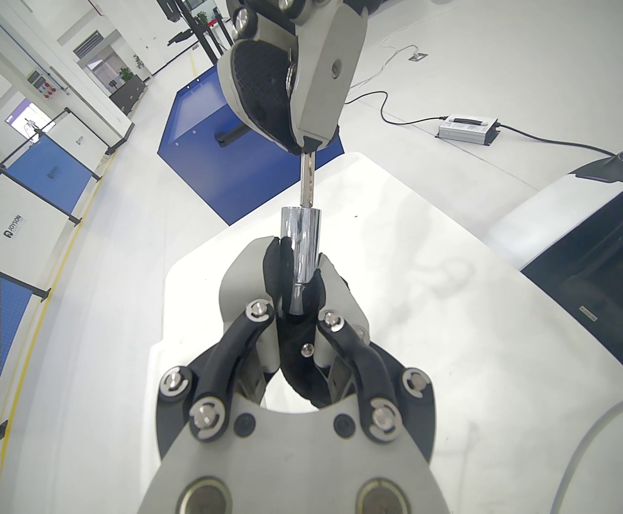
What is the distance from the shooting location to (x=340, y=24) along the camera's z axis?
77 millimetres

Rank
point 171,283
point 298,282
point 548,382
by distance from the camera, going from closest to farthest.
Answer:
1. point 298,282
2. point 548,382
3. point 171,283

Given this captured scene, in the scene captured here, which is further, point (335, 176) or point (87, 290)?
point (87, 290)

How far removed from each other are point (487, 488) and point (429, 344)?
14.9 centimetres

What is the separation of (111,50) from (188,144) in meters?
7.425

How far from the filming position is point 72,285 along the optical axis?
7.652ft

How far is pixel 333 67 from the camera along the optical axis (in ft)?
0.288

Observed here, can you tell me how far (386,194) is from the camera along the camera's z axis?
0.453m

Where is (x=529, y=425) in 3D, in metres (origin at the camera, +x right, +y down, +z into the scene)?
(0.236, 0.167, 0.213)

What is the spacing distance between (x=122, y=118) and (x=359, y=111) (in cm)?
593.1

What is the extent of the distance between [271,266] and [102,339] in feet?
7.034

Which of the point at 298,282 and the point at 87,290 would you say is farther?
the point at 87,290

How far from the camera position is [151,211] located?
7.899 feet

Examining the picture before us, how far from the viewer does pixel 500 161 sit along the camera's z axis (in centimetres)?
107.9

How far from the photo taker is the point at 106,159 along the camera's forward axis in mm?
4747

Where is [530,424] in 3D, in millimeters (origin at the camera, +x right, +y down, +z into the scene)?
(238, 166, 213)

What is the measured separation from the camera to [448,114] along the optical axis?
1.395 m

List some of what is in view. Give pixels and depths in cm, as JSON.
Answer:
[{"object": "key", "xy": [307, 183], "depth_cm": 11.0}, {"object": "chrome cylinder lock", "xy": [302, 235], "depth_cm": 11.5}]
